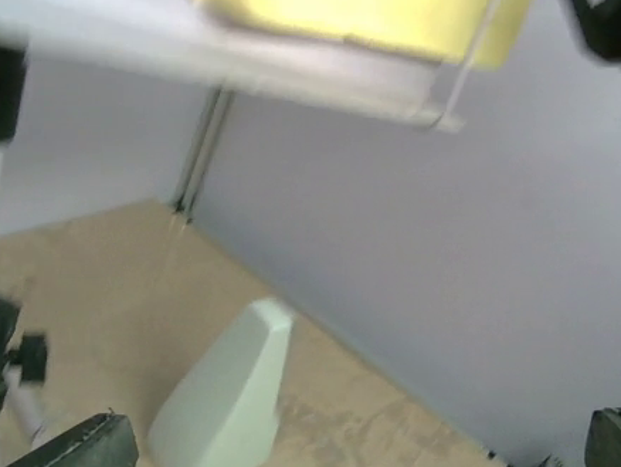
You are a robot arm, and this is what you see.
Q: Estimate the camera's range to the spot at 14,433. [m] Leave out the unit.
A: 0.525
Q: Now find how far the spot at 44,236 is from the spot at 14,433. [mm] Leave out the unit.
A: 309
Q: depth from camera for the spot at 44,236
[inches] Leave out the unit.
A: 30.0
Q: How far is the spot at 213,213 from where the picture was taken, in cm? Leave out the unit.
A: 98.3
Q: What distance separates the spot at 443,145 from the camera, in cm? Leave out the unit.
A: 75.3
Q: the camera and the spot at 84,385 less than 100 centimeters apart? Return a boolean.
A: true
